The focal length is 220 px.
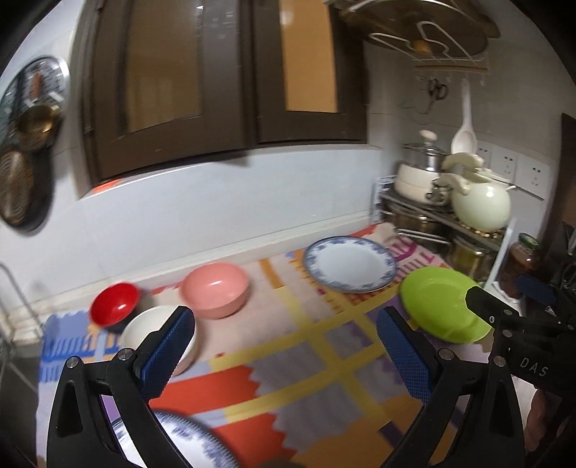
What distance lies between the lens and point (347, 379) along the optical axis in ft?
0.812

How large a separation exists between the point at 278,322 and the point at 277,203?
9.95 inches

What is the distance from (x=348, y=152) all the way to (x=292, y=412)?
53.7cm

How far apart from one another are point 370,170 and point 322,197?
0.176 meters

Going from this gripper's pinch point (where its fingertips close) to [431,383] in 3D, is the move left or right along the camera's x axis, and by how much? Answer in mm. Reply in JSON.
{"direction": "right", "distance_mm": 51}

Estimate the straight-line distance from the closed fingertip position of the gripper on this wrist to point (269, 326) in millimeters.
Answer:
234

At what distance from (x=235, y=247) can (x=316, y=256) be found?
0.184 m

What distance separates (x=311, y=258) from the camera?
0.492 m

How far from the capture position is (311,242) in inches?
21.43

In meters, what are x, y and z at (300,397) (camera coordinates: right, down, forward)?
(0.019, 0.193, 0.231)

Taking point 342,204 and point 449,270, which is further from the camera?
point 342,204

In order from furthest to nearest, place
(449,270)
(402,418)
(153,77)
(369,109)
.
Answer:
(369,109) → (449,270) → (153,77) → (402,418)

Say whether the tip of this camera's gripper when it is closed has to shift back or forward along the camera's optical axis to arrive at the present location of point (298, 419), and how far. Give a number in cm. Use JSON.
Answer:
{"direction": "forward", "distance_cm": 7.2}

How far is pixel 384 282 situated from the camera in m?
0.401

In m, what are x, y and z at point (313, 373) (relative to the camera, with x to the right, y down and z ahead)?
(0.039, 0.175, 0.263)

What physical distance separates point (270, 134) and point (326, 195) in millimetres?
198

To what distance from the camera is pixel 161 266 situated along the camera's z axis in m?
0.414

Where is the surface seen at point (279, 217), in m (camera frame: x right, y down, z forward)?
(-0.012, -0.061, 0.497)

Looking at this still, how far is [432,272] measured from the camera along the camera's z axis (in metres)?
0.406

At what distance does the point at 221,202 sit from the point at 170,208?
0.102 meters

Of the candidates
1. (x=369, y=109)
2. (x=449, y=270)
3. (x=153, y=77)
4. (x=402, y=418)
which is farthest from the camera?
(x=369, y=109)

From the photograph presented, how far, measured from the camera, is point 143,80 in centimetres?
27.9

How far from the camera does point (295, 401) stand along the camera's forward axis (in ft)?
0.743

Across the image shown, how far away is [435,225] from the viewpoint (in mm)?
451

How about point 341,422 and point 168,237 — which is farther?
point 168,237

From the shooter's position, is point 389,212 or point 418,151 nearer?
point 418,151

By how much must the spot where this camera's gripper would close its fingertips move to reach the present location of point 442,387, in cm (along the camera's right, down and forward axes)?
(5.0, 1.0, -8.5)
